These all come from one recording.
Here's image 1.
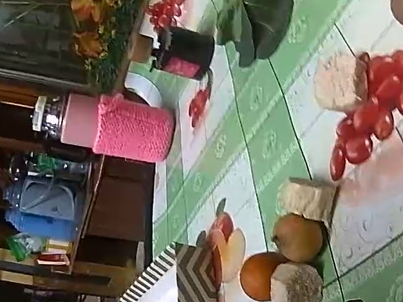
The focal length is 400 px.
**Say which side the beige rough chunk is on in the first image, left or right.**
right

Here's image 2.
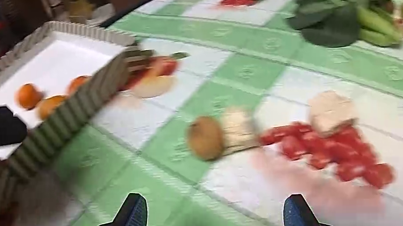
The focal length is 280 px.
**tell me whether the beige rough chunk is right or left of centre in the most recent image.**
right

